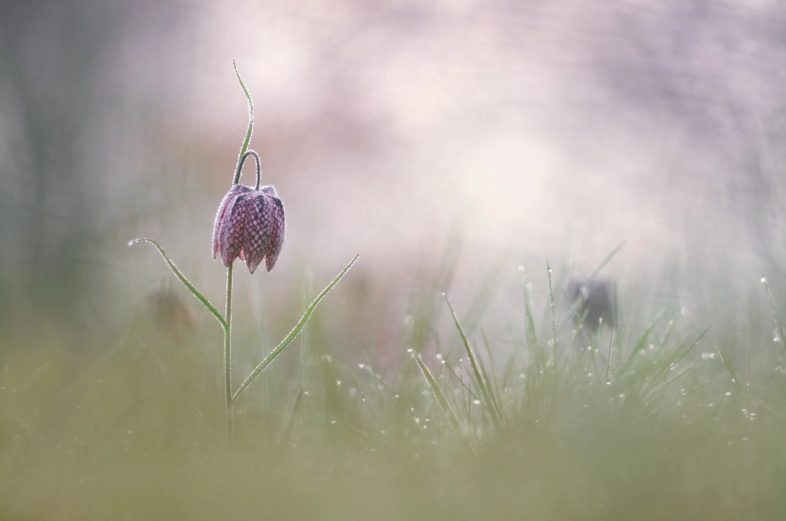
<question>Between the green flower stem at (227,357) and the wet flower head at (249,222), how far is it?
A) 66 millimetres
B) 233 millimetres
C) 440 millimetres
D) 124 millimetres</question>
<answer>A)</answer>
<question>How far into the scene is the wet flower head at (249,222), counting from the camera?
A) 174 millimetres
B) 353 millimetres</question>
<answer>B)</answer>
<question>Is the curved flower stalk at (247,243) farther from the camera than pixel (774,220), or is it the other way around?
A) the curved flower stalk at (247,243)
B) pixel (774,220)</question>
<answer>B)</answer>
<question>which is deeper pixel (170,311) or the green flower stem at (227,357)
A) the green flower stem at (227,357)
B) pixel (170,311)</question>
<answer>B)</answer>
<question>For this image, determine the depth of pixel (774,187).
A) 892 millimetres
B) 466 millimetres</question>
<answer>B)</answer>
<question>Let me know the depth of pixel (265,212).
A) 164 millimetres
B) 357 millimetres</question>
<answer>B)</answer>
